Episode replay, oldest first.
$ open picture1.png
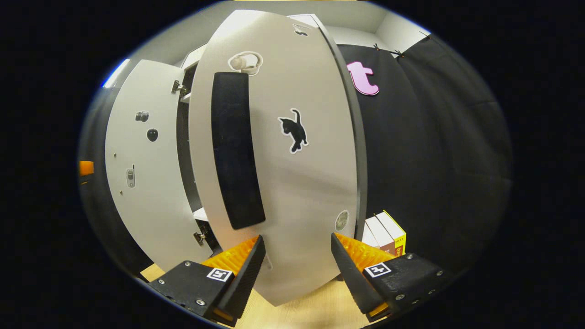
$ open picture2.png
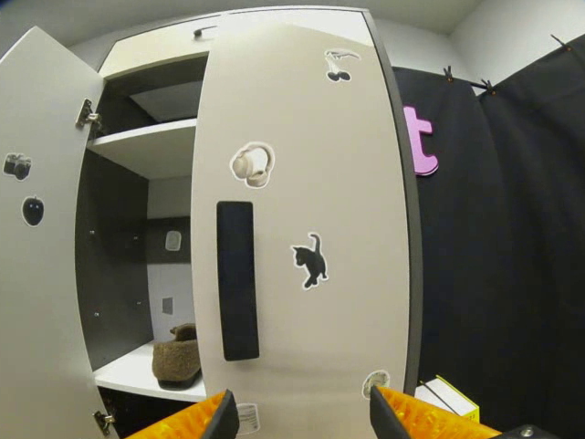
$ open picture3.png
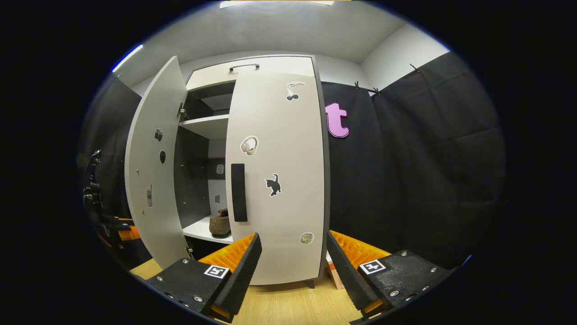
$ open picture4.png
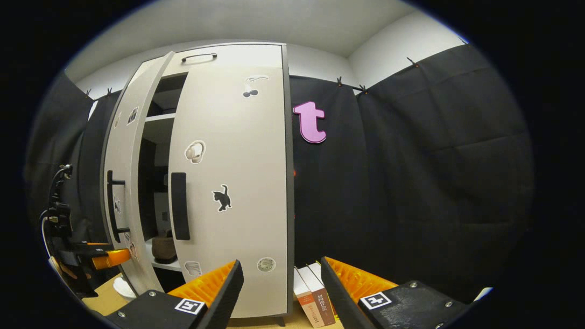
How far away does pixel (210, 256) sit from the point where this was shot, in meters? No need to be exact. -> around 0.29 m
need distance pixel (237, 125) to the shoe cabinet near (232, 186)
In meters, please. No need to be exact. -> around 0.16 m
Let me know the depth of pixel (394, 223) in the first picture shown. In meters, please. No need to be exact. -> around 0.34 m
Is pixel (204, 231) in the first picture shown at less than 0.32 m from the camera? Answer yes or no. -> no
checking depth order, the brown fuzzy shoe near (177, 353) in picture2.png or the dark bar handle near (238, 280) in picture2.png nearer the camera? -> the dark bar handle
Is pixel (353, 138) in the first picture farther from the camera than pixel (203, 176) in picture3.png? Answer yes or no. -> no
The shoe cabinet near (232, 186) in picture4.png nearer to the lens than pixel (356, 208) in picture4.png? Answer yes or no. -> yes
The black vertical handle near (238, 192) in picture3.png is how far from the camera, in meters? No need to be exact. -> around 0.32 m
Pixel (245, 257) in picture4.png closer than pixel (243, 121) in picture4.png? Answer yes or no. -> yes
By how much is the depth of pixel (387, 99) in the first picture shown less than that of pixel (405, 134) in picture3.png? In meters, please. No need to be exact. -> 0.11 m
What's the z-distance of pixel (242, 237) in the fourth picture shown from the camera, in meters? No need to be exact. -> around 0.32 m
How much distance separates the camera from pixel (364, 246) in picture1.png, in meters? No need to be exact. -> around 0.10 m
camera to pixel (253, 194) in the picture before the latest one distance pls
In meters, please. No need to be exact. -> around 0.36 m
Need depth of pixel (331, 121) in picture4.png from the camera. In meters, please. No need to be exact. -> around 1.06 m
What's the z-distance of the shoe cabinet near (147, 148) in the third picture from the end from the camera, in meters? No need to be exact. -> around 0.46 m
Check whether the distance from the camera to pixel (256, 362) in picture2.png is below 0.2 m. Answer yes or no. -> no
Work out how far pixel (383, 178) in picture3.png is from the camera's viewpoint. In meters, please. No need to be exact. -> around 0.92 m
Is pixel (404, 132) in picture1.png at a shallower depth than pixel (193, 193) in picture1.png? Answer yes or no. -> no
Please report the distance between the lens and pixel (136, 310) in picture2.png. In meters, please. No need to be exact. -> around 0.56 m
